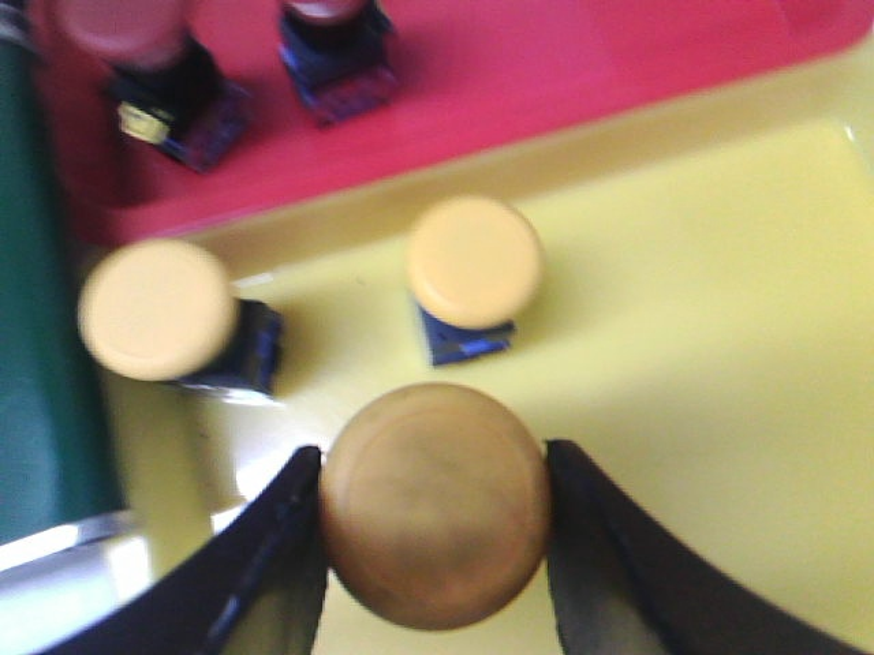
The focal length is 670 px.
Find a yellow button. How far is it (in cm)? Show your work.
Position in the image: (159, 310)
Edge pixels: (83, 334), (230, 285)
Span in pixels = √((230 - 83)² + (334 - 285)²) = 155 px
True span ≈ 3.9 cm
Distance from the camera = focal length · true span / span in pixels = 670 · 3.9 / 155 = 16.9 cm
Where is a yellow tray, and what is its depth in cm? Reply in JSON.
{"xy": [697, 340], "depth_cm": 25.9}
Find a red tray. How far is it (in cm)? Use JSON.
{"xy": [496, 71], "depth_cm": 28.8}
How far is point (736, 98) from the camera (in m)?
0.259
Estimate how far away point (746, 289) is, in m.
0.264
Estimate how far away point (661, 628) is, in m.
0.064
